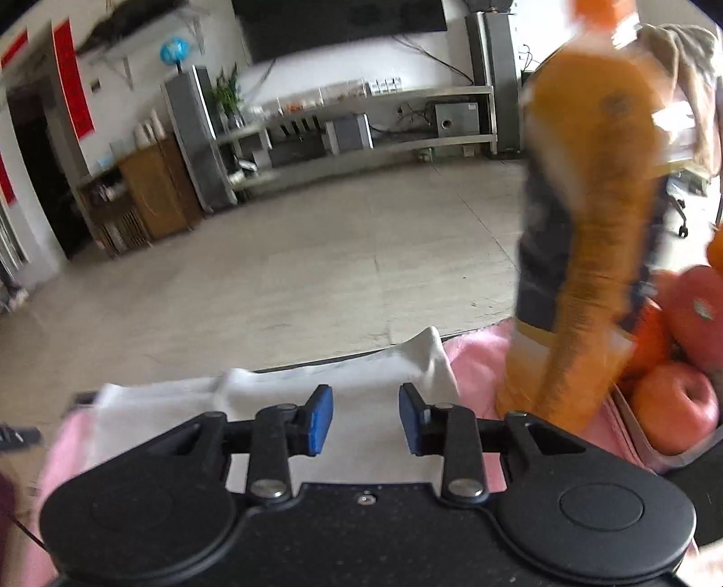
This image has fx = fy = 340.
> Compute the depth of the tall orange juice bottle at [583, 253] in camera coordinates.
14 cm
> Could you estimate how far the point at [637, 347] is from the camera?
21 cm
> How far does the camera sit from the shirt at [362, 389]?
29 cm
